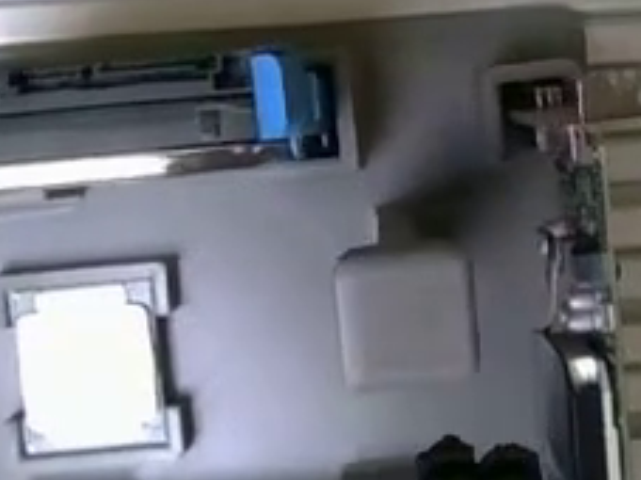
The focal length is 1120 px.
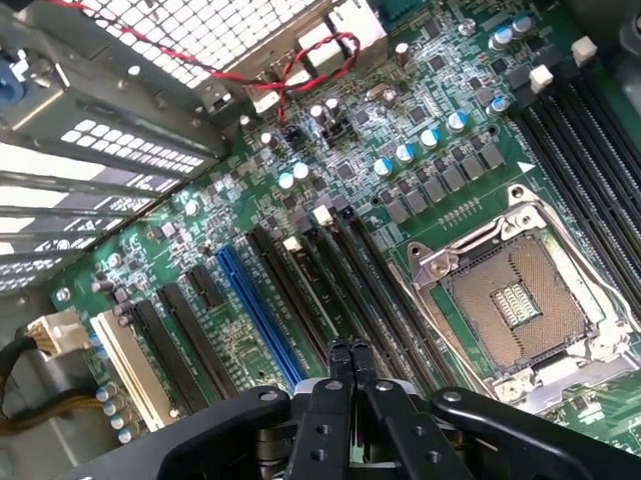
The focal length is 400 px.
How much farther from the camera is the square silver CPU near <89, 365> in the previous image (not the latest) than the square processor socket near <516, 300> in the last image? 6.4 inches
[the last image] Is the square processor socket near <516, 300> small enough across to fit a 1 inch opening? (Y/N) N
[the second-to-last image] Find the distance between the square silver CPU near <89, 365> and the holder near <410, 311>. about 6.4 inches
